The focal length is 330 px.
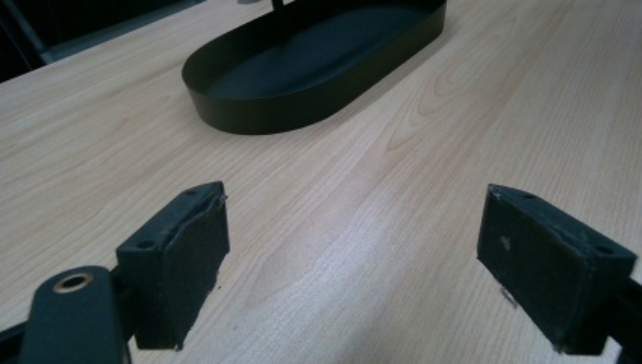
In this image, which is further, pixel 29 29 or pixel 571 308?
pixel 29 29

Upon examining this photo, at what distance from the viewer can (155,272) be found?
0.064 meters

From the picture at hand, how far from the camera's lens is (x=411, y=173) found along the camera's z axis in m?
0.200

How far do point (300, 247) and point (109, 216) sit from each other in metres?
0.127

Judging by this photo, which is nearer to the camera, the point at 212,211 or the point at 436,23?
the point at 212,211

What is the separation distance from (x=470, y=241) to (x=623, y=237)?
6.9cm

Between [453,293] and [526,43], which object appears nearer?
[453,293]

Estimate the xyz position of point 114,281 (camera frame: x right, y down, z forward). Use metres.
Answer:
(-0.041, 0.019, 0.064)

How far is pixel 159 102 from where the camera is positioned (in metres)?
0.306

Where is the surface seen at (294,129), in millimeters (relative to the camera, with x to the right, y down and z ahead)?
(-20, -39, 246)

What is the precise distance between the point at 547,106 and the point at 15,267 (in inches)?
13.79

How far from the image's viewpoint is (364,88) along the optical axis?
0.886ft

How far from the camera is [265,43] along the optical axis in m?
0.358

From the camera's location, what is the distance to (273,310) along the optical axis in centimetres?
14.9

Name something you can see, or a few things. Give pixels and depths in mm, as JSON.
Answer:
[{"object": "tray", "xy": [250, 114], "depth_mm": 236}]

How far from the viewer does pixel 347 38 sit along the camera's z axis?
36.0cm

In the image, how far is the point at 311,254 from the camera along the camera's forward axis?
0.550 feet
